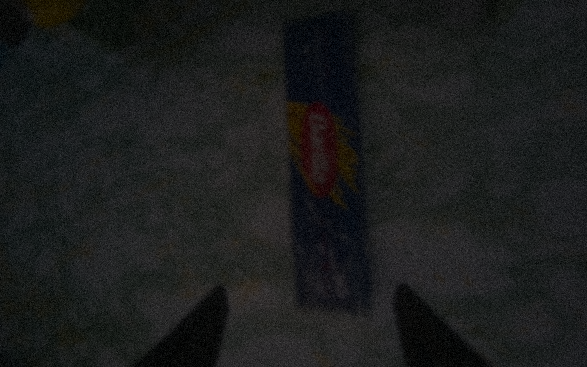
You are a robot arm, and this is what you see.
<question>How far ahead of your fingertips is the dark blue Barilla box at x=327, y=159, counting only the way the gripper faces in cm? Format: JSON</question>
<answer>{"value_cm": 10.7}</answer>
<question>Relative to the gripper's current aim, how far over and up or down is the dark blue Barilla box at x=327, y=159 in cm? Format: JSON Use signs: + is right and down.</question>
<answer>{"right_cm": 1.8, "down_cm": -2.0}</answer>
